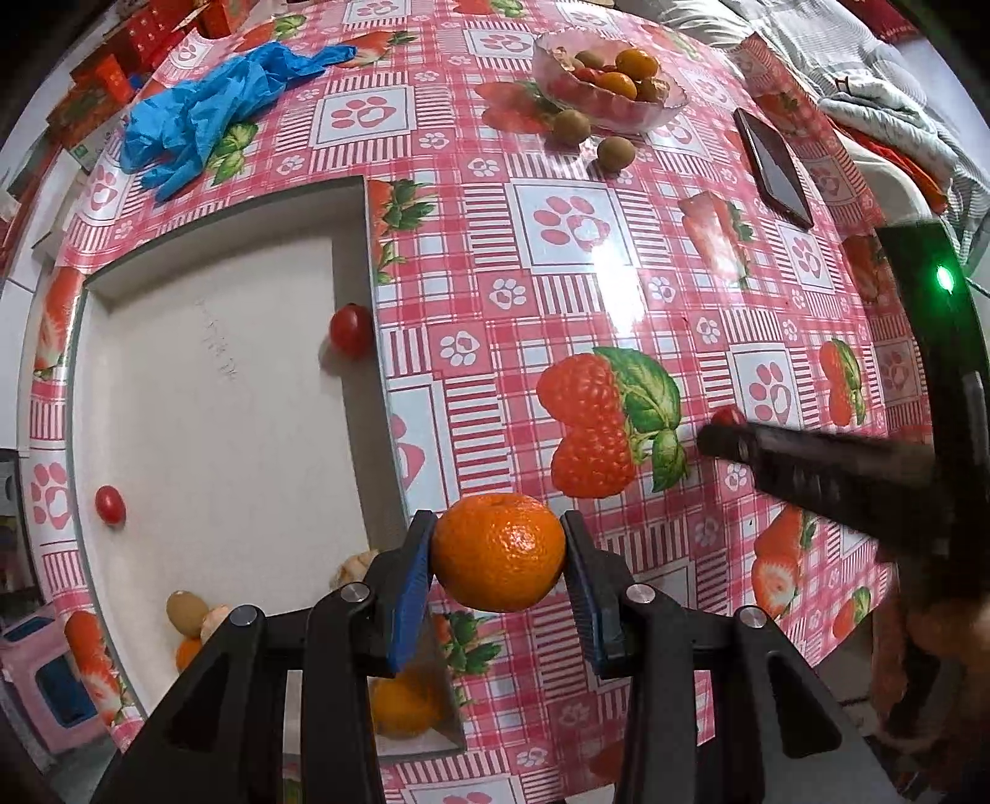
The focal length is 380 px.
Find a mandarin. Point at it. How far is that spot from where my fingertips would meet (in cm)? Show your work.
Where the fingertips would meet: pixel (498, 521), depth ≈ 13.1 cm
Mandarin: pixel (496, 548), depth ≈ 9.6 cm
Ahead = object depth - fingertip depth = 9.6 - 13.1 = -3.5 cm
Right of the fingertips ≈ 0.0 cm
Down from the fingertips ≈ -0.2 cm
Straight-line distance = √(ahead² + right² + down²) = √((-3.5)² + 0.0² + (-0.2)²) = 3.5 cm
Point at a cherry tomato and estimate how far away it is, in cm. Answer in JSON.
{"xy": [352, 325], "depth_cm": 16.1}
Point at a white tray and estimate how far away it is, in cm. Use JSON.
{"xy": [249, 462], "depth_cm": 16.3}
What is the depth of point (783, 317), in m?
0.234
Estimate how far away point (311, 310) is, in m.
0.176
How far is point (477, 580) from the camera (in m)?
0.095
